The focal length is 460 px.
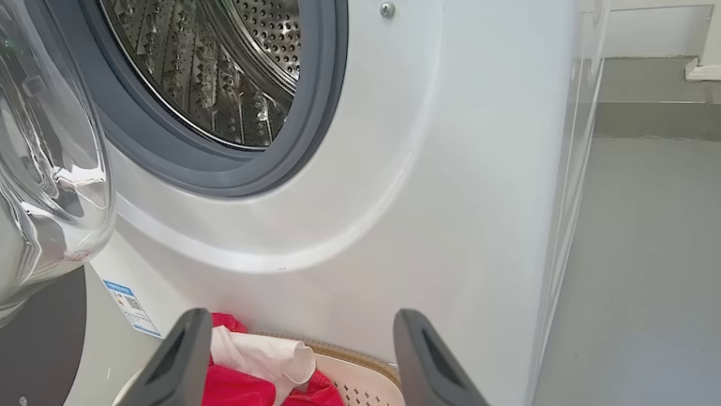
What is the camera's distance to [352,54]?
317mm

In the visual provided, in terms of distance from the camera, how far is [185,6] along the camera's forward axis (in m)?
0.642

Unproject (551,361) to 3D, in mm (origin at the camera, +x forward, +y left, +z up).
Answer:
(580, -230, -194)

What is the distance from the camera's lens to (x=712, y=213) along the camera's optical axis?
79.8 centimetres

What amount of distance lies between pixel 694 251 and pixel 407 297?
0.554 m

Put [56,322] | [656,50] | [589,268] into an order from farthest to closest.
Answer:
[656,50]
[589,268]
[56,322]

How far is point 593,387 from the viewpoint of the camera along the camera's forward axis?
549 millimetres

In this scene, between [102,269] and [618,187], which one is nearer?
[102,269]

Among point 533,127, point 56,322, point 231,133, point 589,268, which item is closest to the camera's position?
point 533,127

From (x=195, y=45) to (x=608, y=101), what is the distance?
80.2 centimetres

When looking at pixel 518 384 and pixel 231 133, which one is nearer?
pixel 518 384

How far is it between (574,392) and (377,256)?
1.093ft

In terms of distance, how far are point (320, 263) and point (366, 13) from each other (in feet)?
0.691

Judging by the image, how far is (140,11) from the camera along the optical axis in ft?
1.786

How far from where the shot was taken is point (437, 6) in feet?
0.904

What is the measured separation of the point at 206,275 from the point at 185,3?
1.302 feet

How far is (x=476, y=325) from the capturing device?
0.376 m

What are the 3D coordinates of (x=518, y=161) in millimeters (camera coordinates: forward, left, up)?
(291, -92, 23)

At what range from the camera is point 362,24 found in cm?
30.4

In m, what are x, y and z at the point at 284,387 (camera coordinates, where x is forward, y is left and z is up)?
(0.459, 0.078, -0.194)

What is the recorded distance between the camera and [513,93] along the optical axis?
27.1 cm

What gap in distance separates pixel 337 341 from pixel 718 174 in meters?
0.785

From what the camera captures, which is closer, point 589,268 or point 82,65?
point 82,65
